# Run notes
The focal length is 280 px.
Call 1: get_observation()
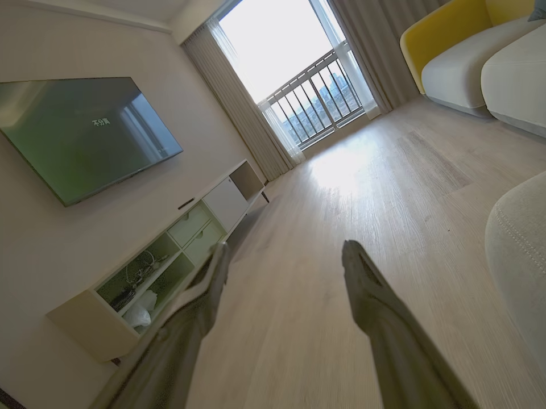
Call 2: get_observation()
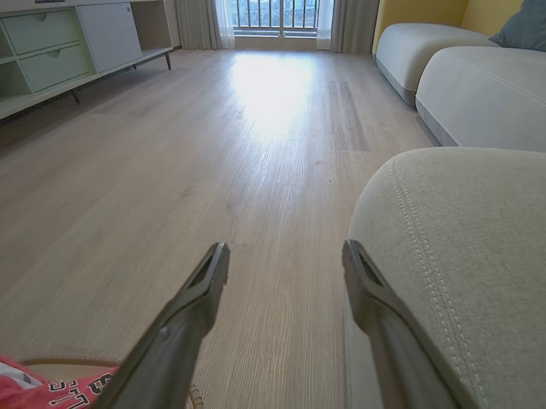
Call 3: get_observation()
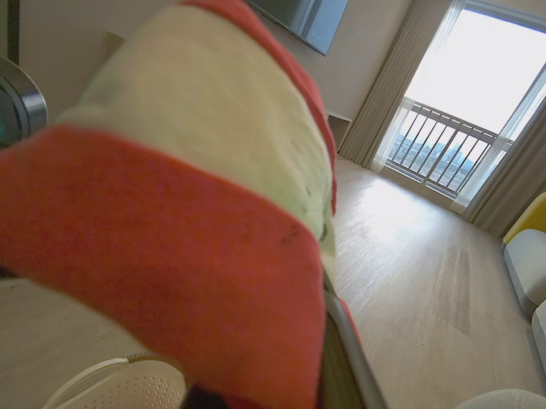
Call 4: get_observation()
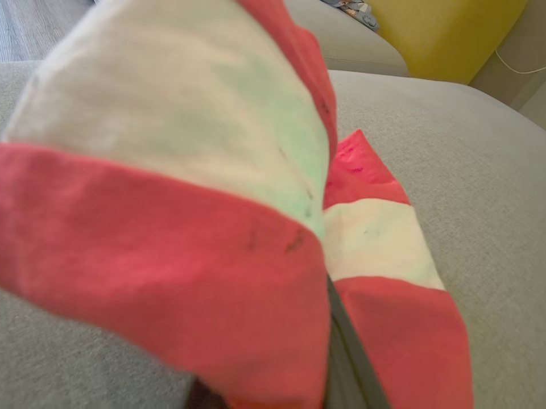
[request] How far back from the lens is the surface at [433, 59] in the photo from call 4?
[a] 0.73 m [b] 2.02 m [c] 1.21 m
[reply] a
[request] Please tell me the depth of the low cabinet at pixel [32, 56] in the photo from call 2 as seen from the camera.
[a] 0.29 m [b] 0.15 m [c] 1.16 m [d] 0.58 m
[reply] c
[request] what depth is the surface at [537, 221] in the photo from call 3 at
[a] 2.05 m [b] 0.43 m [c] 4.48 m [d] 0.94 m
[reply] a
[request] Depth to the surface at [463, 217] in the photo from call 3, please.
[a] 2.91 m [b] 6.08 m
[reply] a
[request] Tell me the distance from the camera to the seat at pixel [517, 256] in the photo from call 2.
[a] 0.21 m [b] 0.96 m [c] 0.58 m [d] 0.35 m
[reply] a
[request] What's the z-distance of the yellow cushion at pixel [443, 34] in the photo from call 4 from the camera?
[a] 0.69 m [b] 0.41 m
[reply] a
